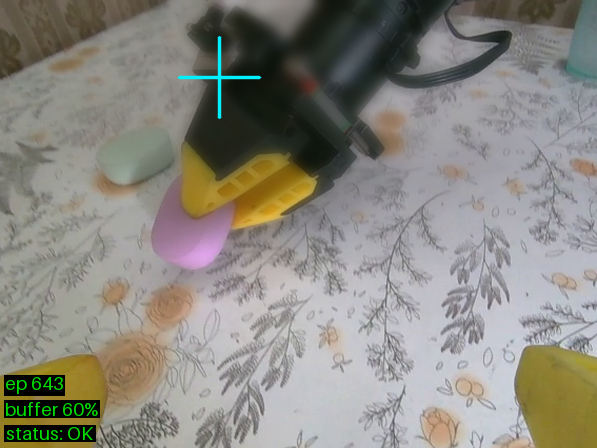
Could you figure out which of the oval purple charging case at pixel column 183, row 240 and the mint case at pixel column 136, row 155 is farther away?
The mint case
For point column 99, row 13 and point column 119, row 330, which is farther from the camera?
Point column 99, row 13
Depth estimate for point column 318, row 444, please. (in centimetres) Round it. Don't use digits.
Nineteen centimetres
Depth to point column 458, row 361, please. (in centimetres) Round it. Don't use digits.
Twenty-two centimetres
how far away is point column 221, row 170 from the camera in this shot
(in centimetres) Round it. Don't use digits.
Twenty centimetres
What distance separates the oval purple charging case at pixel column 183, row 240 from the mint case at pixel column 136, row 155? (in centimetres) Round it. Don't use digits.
Thirteen centimetres
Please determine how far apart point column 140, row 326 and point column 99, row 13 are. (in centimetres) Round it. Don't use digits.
Fifty-four centimetres
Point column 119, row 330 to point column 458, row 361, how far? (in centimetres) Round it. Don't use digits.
Nineteen centimetres
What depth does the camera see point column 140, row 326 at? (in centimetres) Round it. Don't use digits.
Twenty-four centimetres
